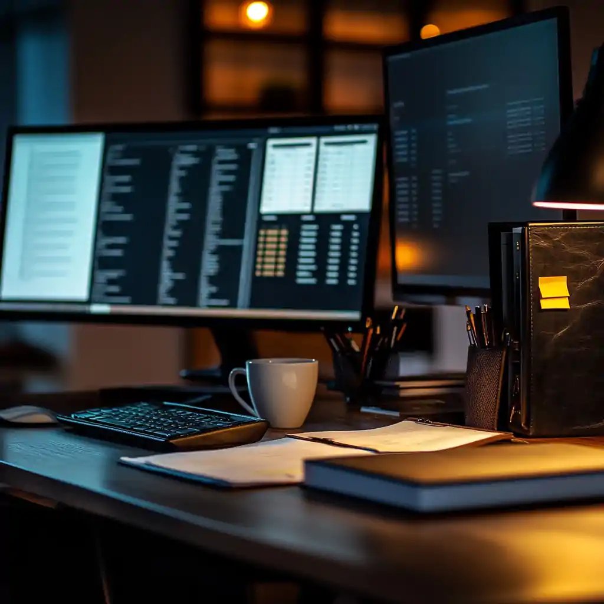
length estimate for the notebook near 307,447 (m) ... 0.41
the pen holder near 485,388 longest dimension (m) ... 0.10
the white ceramic mug near 278,389 physical width (m) ... 0.11
the pen holder near 485,388 distance from viewpoint (m) ... 2.00
